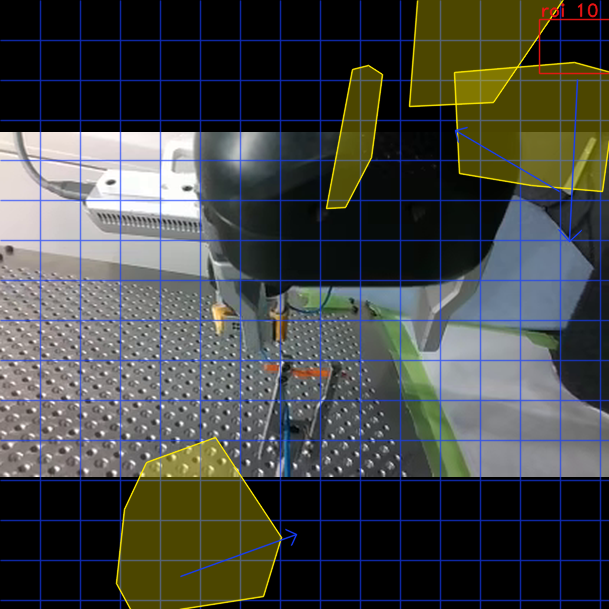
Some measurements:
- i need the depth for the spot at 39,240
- ~104.2 centimetres
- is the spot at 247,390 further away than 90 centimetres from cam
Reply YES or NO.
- NO
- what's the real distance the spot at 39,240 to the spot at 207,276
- ~59.9 centimetres
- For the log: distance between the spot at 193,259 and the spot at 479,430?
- ~51.2 centimetres
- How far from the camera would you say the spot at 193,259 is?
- ~73.9 centimetres
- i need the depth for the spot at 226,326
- ~38.1 centimetres
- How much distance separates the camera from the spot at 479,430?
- ~48.0 centimetres
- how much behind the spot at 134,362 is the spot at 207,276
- ~25.1 centimetres
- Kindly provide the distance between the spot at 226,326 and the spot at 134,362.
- ~13.3 centimetres
